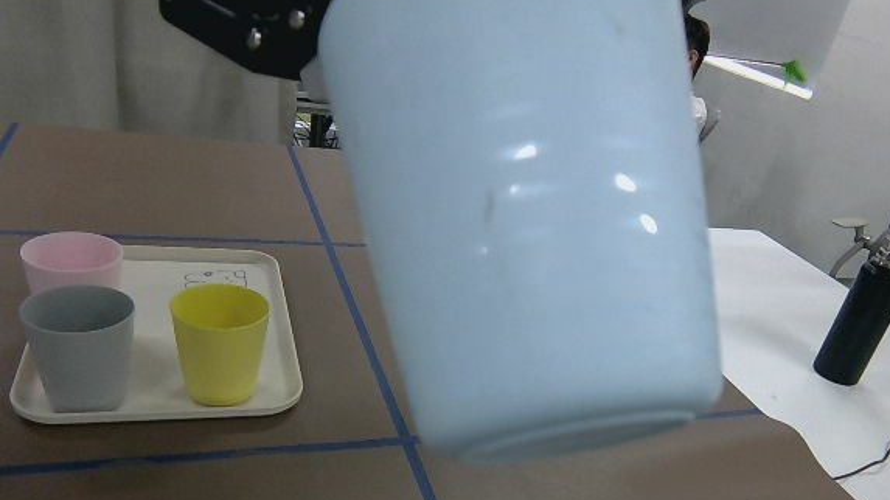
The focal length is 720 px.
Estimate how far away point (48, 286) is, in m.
0.584
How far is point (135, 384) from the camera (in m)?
0.610
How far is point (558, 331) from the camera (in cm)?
14.2
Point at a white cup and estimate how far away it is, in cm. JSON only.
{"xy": [519, 140], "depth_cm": 14.2}
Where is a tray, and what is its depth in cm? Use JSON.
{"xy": [157, 272], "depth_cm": 77.7}
